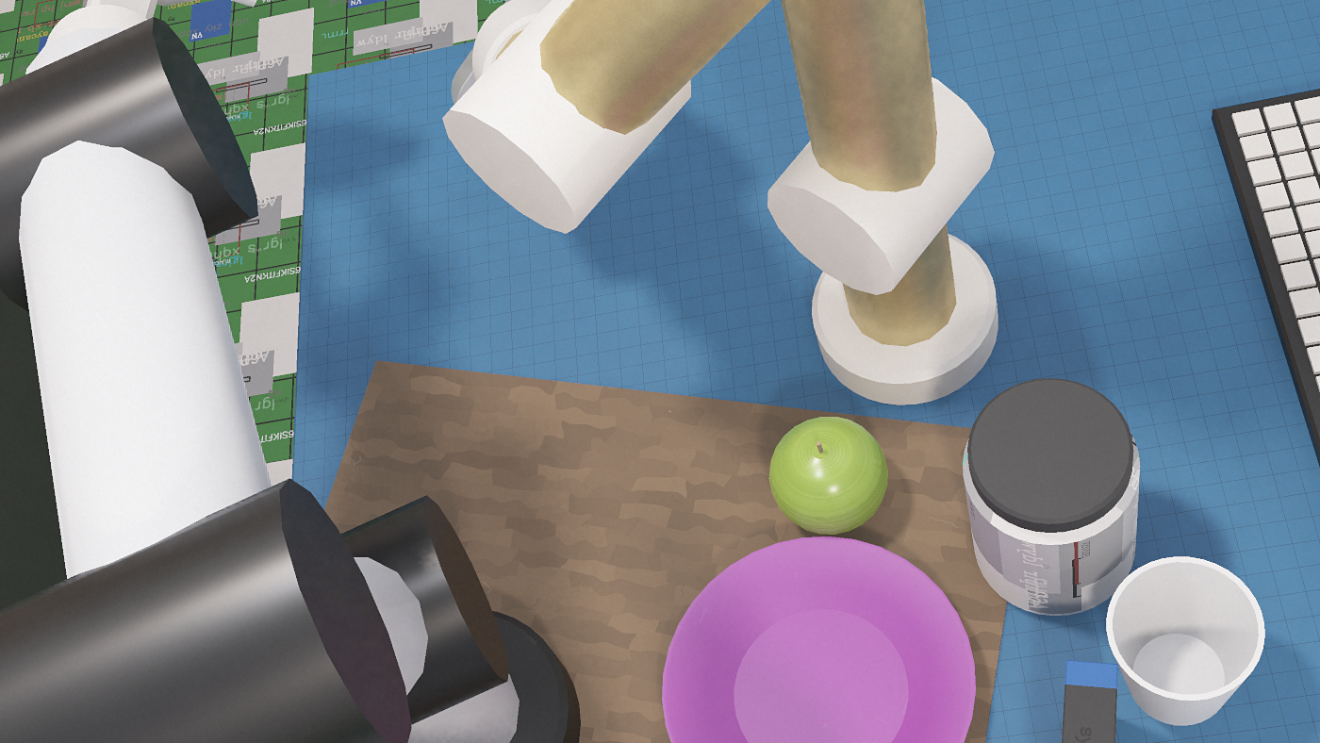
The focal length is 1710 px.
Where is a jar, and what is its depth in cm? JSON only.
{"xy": [1052, 496], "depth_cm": 85.3}
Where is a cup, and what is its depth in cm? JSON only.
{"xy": [1184, 637], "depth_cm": 92.9}
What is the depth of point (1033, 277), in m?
1.06
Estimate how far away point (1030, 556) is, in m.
0.88
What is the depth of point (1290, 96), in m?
1.07
